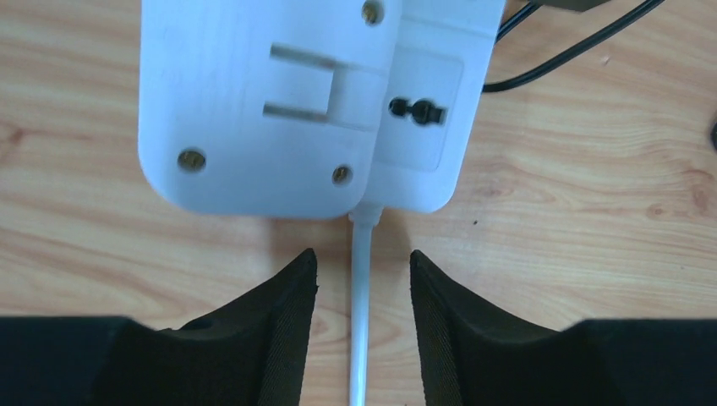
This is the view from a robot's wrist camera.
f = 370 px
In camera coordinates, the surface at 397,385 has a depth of 17.5 cm.
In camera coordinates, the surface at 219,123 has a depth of 7.8 cm.
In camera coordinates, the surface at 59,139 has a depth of 13.1 cm.
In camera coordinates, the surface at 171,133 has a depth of 7.6 cm.
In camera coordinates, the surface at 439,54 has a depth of 10.2 cm.
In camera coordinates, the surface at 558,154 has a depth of 14.6 cm.
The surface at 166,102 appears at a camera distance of 7.4 cm.
